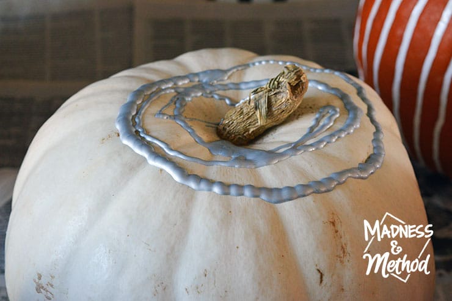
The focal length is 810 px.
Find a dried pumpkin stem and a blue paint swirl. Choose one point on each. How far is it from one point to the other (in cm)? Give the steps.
Dried pumpkin stem: at (264, 107), depth ~ 46.6 cm
Blue paint swirl: at (244, 153), depth ~ 45.1 cm
Gap across the image ~ 2.9 cm
Depth gap = 46.6 - 45.1 = 1.5 cm
Straight-line distance = sqrt(gap across the image**2 + depth gap**2) = sqrt(2.9**2 + 1.5**2) = 3.3 cm
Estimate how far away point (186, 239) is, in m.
0.42
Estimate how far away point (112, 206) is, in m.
0.43
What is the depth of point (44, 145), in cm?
48.7
